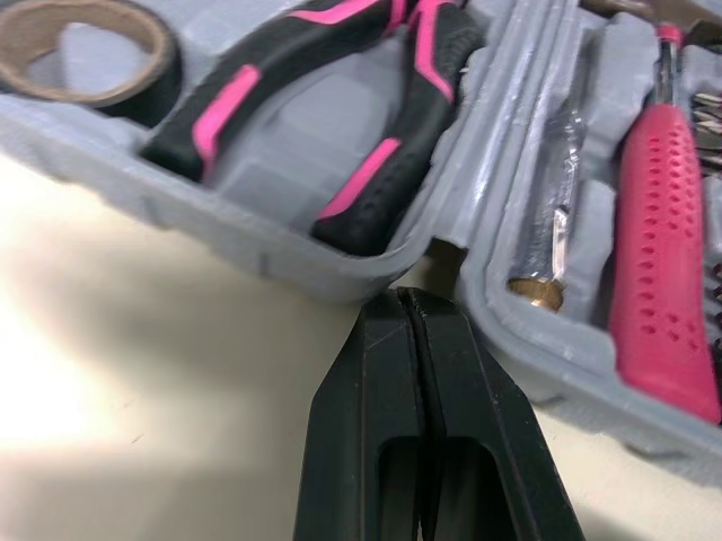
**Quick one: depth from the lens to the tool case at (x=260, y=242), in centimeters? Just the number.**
8.4

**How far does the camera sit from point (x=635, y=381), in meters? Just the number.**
0.081

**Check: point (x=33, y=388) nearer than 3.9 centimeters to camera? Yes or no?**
no

